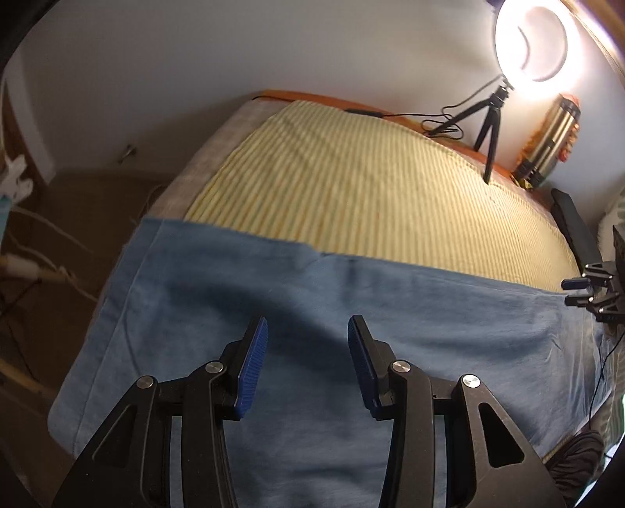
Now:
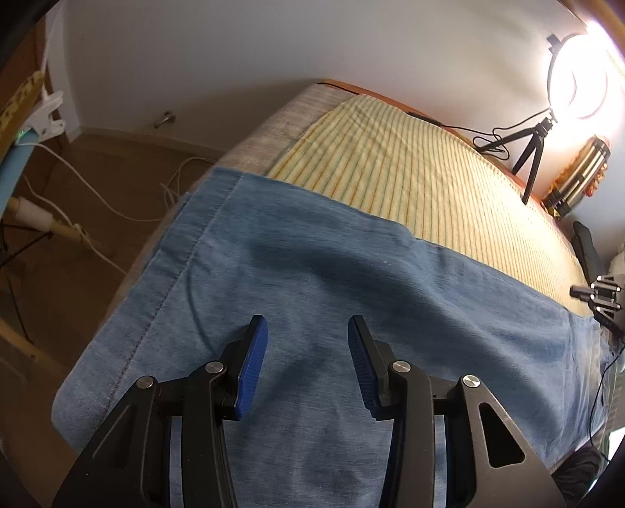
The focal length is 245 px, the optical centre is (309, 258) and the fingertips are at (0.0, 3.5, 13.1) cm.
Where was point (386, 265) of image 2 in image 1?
[271, 293]
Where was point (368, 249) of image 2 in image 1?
[258, 279]
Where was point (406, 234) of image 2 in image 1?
[306, 254]
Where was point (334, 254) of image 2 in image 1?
[226, 288]
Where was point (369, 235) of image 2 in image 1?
[266, 262]
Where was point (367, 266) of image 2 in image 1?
[253, 297]
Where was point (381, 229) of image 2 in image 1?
[279, 254]
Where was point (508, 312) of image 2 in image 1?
[451, 313]
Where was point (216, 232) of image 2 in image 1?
[142, 279]
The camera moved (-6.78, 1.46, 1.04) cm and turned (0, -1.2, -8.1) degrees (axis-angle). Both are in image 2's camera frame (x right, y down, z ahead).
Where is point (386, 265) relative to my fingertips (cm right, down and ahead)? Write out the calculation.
Same point in image 1: (271, 293)
Lens distortion: small
Corrected for the turn = (271, 293) rotated by (0, 1.2, 8.1) degrees = (272, 288)
Disparity in x = 272 - 386 = -114 px
Pixels from centre = 272 - 309 = -37 px
Depth = (focal length · move right - pixels from centre · move ahead) / disparity = (245 · (-6.78) - (-37) · 1.04) / (-114) = (-1661.1 - (-38.48)) / (-114) = -1622.62 / (-114) = 14.2 cm
Right of the camera = (x - centre x) · depth / focal length = (386 - 309) · 14.2 / 245 = 4.5 cm
Down from the camera = (y - centre y) · depth / focal length = (265 - 258) · 14.2 / 245 = 0.4 cm
From the fingertips = (right, down, depth) - fingertips = (4.5, 0.4, 14.2) - (0.0, 3.5, 13.1) = (4.5, -3.1, 1.1) cm
Between the fingers? no
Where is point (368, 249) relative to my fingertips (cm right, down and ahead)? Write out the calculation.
Same point in image 1: (258, 279)
Lens distortion: small
Corrected for the turn = (258, 279) rotated by (0, 1.2, 8.1) degrees = (261, 272)
Disparity in x = 261 - 368 = -107 px
Pixels from centre = 261 - 309 = -48 px
Depth = (focal length · move right - pixels from centre · move ahead) / disparity = (245 · (-6.78) - (-48) · 1.04) / (-107) = (-1661.1 - (-49.92)) / (-107) = -1611.18 / (-107) = 15.1 cm
Right of the camera = (x - centre x) · depth / focal length = (368 - 309) · 15.1 / 245 = 3.6 cm
Down from the camera = (y - centre y) · depth / focal length = (249 - 258) · 15.1 / 245 = -0.6 cm
From the fingertips = (right, down, depth) - fingertips = (3.6, -0.6, 15.1) - (0.0, 3.5, 13.1) = (3.6, -4.1, 2.0) cm
Between the fingers? no
